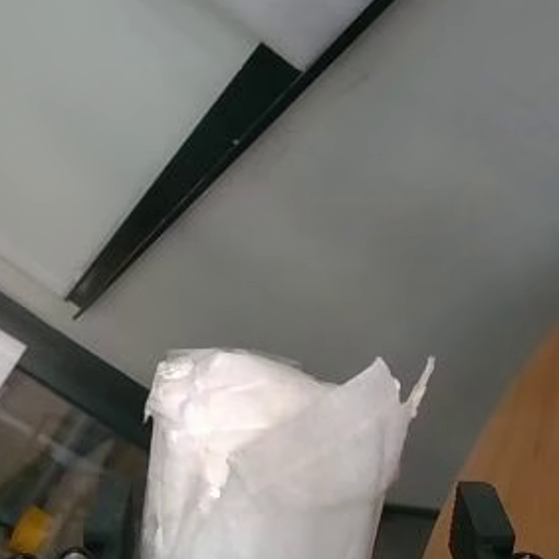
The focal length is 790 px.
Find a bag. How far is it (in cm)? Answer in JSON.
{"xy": [262, 502], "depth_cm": 13.0}
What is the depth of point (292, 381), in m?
0.140
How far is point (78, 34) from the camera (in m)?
0.883
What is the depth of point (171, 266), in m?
1.358
